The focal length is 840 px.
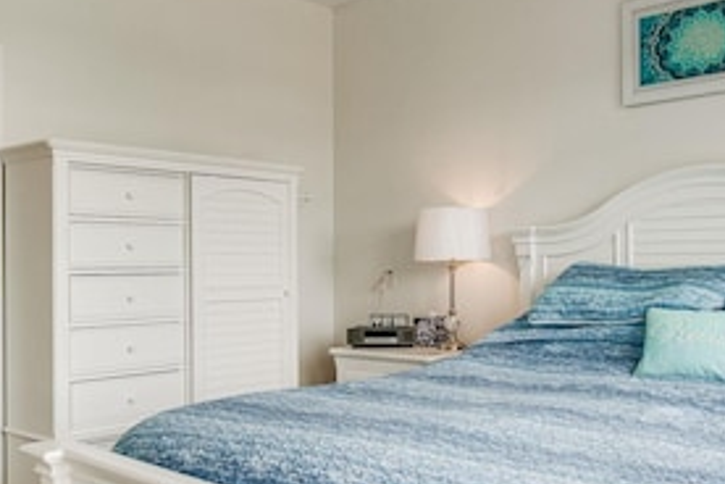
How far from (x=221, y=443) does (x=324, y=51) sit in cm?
347

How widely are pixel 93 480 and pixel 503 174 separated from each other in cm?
246

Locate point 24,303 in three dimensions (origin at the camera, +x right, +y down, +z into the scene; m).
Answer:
(-1.34, 0.26, 3.80)

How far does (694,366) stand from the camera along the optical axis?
2410 mm

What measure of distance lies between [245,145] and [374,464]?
3289 millimetres

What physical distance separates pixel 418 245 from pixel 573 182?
0.80m

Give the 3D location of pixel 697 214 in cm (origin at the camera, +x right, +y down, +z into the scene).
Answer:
(134, -11, 319)

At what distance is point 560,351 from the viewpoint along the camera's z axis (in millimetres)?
2983

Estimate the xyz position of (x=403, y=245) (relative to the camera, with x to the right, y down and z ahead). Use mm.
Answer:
(245, 23, 4662)

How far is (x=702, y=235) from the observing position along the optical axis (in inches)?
124

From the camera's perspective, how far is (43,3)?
412 cm

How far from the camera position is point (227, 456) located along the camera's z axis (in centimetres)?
197

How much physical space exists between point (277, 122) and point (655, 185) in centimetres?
231

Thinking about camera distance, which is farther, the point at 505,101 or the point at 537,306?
the point at 505,101

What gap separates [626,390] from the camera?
90.3 inches

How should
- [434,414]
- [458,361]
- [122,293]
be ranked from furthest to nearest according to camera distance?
[122,293] > [458,361] > [434,414]

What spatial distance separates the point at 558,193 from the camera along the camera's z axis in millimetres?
3838

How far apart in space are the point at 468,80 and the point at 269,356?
1706 millimetres

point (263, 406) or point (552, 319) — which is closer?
point (263, 406)

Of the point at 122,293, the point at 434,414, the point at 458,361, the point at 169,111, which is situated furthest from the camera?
the point at 169,111

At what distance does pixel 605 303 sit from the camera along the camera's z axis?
9.95ft

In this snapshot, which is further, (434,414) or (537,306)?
(537,306)

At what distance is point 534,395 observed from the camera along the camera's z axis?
2.31 m
